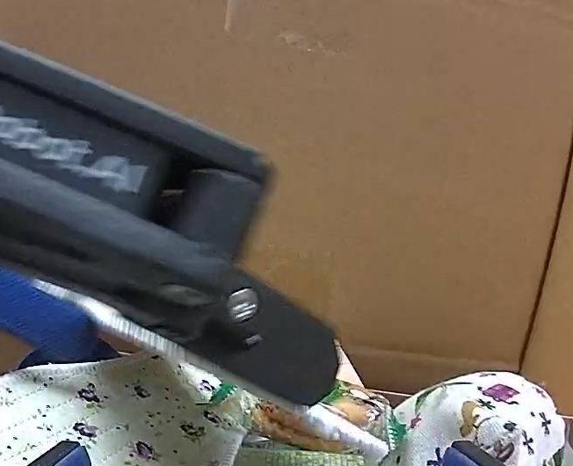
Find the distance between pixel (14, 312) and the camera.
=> 7.5 in.
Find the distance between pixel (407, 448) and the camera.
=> 9.5 in.
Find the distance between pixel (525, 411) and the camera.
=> 10.6 in.
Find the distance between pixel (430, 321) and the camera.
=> 14.8 in.
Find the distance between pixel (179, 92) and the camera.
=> 13.5 in.
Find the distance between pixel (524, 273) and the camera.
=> 14.6 in.
